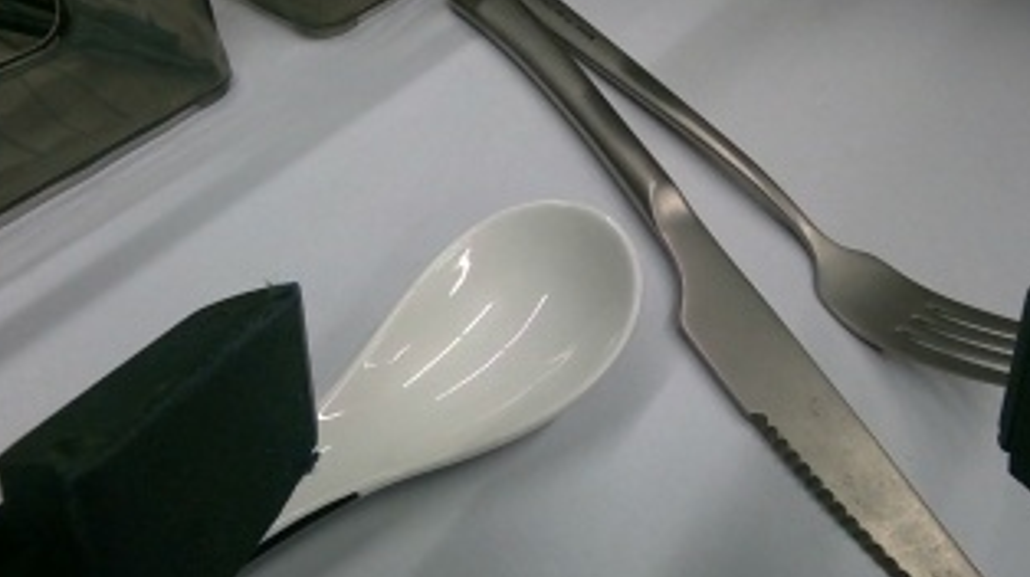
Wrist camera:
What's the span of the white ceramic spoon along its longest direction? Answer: 7.3cm
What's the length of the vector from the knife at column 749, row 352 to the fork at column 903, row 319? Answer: 3.8cm
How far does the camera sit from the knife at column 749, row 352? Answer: 15.0cm
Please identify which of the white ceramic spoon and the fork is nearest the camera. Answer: The white ceramic spoon
